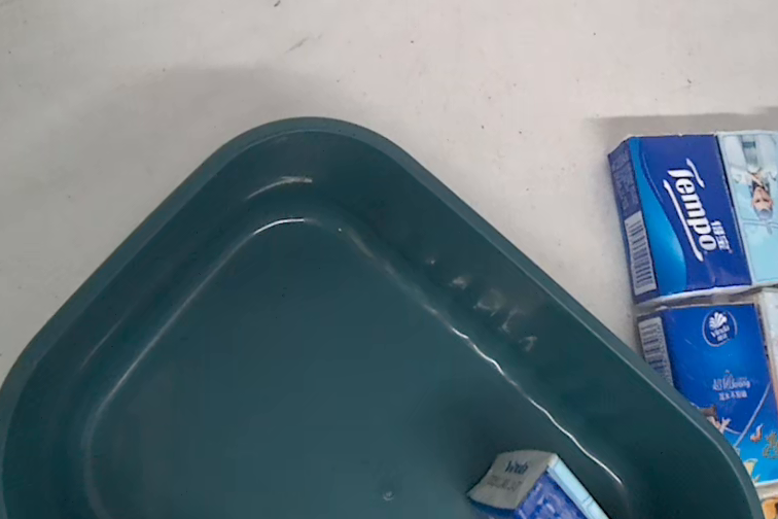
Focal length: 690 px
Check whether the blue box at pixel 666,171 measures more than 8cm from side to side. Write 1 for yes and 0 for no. 0
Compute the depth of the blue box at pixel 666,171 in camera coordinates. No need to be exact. Roughly 33cm.
